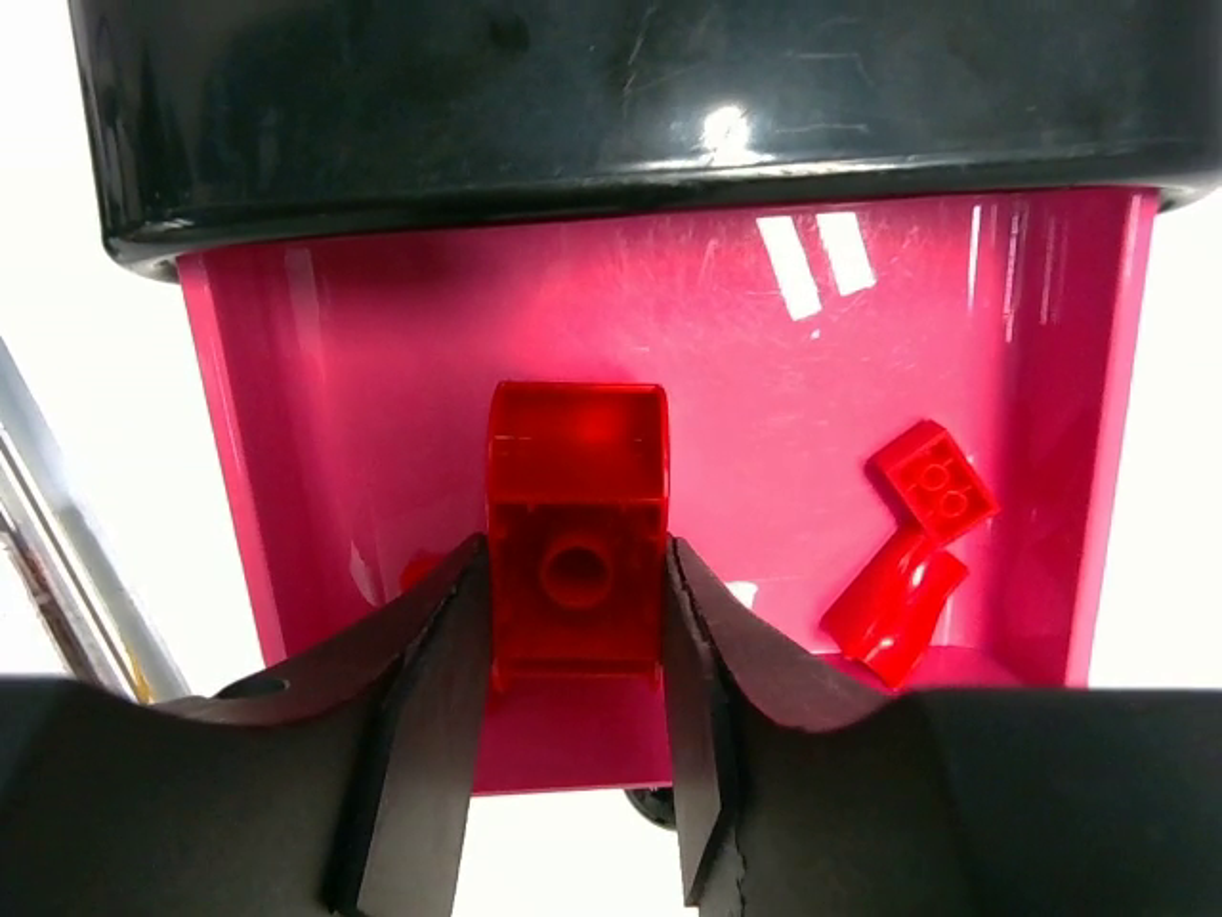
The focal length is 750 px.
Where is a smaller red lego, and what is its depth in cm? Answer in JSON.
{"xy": [579, 453], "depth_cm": 13.3}
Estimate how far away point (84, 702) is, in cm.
3.3
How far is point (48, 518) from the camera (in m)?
0.30
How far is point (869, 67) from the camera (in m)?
0.10
